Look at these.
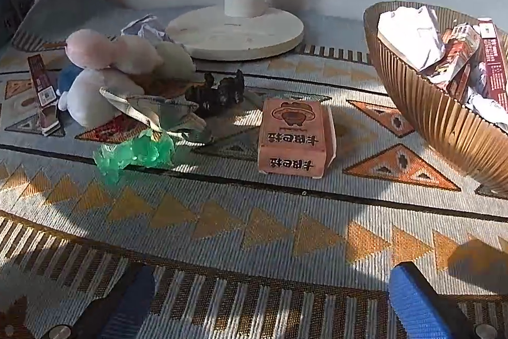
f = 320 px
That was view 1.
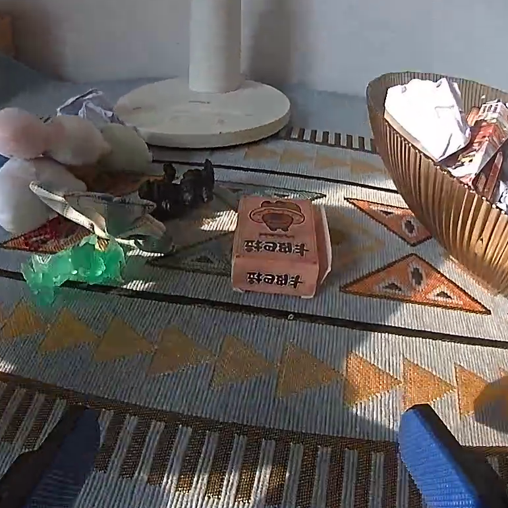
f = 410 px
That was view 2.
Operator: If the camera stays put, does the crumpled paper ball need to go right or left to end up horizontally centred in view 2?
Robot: right
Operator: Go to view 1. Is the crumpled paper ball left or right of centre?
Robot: left
